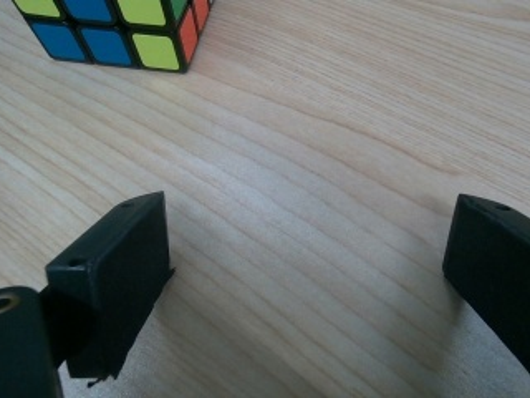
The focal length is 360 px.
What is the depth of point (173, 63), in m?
0.13
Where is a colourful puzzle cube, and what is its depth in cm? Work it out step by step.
Location: (131, 33)
Endpoints: (37, 36), (199, 36)
Apparent size = 199 − 37 = 162 px
True size ≈ 5.9 cm
Depth = focal length × true size / apparent size = 360 × 5.9 / 162 = 13.1 cm
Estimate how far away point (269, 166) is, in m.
0.12
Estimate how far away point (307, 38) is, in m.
0.15
